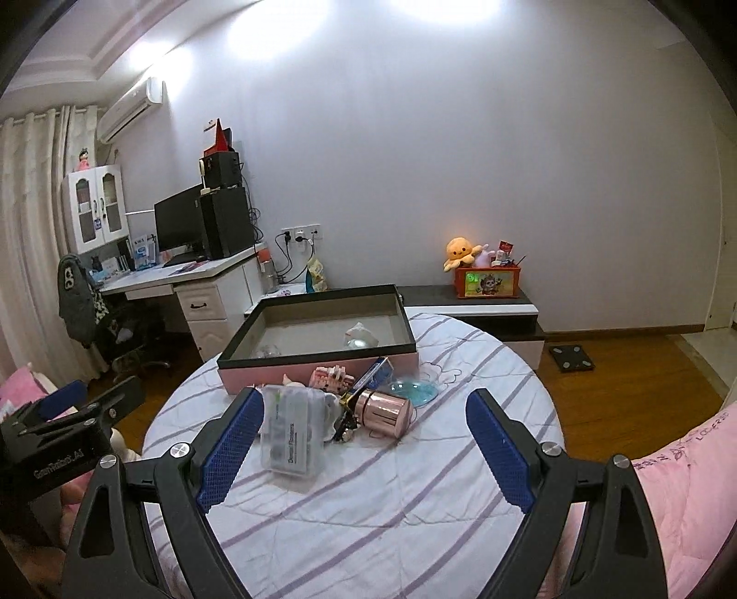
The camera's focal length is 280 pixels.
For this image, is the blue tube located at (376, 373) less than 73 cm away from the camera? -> yes
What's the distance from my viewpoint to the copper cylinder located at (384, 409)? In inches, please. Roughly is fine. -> 11 in
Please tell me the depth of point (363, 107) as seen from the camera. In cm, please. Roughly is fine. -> 120 cm
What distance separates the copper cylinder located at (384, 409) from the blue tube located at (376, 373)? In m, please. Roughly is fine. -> 0.06 m
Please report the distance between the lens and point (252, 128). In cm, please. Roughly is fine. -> 133 cm
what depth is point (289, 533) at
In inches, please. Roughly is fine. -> 7 in
